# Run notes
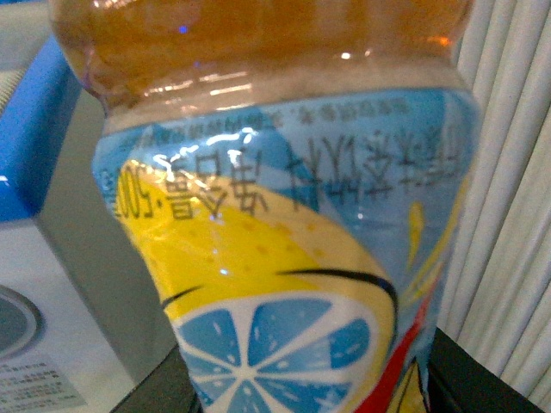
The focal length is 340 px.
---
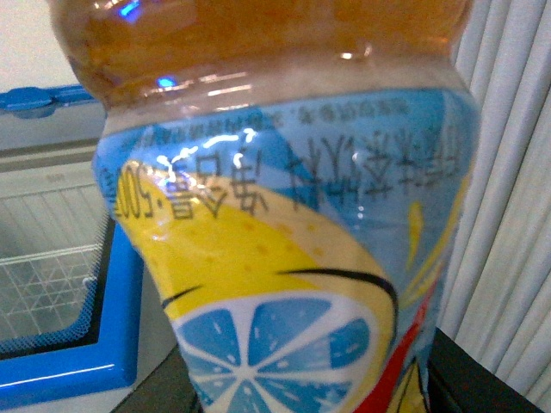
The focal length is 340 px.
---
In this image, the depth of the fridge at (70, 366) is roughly 23.7 cm.
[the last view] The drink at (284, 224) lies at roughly 5.5 cm from the camera.
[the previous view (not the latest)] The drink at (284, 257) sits 5.6 cm from the camera.
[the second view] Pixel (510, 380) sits 41.6 cm from the camera.
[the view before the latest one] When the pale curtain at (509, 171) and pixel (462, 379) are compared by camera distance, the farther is the pale curtain at (509, 171).
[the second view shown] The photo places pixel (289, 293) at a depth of 5.6 cm.
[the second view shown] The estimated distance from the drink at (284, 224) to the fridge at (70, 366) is 25.6 cm.
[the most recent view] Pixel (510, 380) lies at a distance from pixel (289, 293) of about 49.8 cm.
